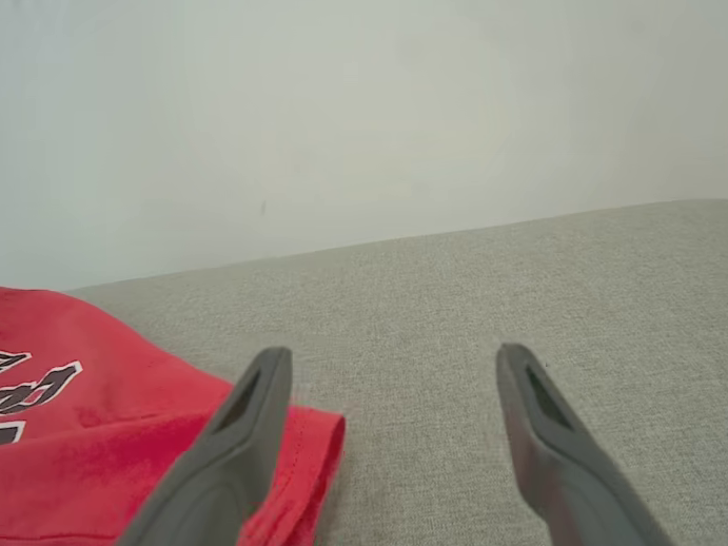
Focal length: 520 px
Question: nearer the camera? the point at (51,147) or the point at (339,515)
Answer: That would be the point at (339,515).

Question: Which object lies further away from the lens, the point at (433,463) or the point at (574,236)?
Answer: The farther one is the point at (574,236).

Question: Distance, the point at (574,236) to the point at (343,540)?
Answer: About 301mm.

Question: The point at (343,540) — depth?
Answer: 184mm or so.

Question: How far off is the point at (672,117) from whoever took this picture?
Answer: About 548mm.

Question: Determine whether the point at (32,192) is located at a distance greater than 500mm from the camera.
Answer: yes

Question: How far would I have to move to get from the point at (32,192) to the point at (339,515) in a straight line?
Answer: Looks like 591mm.

